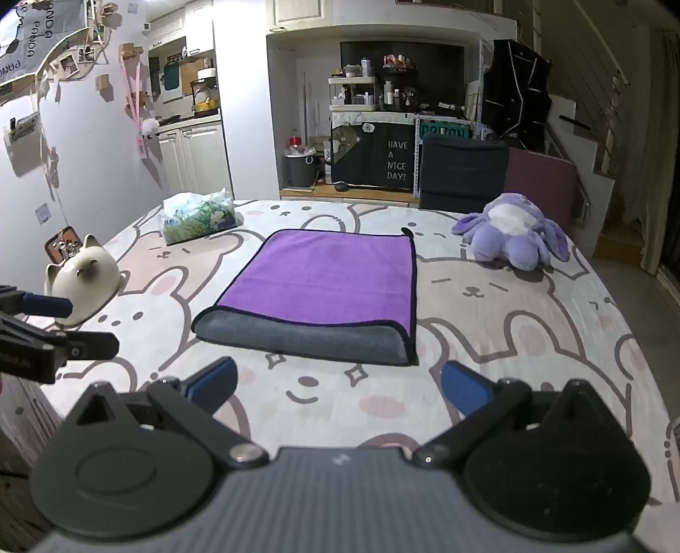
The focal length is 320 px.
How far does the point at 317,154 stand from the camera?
91.91 inches

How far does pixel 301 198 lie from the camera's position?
2356 millimetres

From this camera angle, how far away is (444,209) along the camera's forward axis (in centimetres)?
131.8

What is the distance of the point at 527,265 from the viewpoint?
1.548 feet

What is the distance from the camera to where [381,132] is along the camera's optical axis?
201.3cm

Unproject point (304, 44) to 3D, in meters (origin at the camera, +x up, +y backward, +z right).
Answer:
(1.974, -1.982, -0.292)

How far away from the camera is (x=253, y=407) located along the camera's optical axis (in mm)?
325

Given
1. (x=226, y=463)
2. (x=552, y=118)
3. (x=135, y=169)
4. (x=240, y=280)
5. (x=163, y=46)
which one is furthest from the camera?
(x=163, y=46)

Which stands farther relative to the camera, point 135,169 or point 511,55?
point 511,55

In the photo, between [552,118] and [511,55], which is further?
[552,118]

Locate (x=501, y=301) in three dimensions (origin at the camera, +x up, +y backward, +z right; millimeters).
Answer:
(-19, -456, 256)

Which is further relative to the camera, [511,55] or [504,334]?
[511,55]

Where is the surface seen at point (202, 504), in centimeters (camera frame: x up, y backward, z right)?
(-3.7, -4.2, -2.4)

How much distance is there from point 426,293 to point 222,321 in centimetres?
30.4

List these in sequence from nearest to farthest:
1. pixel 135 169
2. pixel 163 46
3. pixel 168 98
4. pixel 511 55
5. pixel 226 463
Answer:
pixel 226 463 → pixel 135 169 → pixel 511 55 → pixel 163 46 → pixel 168 98

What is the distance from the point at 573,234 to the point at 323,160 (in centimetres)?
208.6

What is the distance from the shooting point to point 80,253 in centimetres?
43.5

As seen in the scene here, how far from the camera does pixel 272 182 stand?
233.8 cm

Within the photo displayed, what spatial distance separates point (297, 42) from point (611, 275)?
10.124 feet

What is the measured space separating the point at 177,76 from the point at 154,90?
1.122 feet

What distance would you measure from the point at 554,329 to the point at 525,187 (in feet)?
5.476

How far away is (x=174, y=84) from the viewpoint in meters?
2.361

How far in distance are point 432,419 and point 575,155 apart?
228.4cm
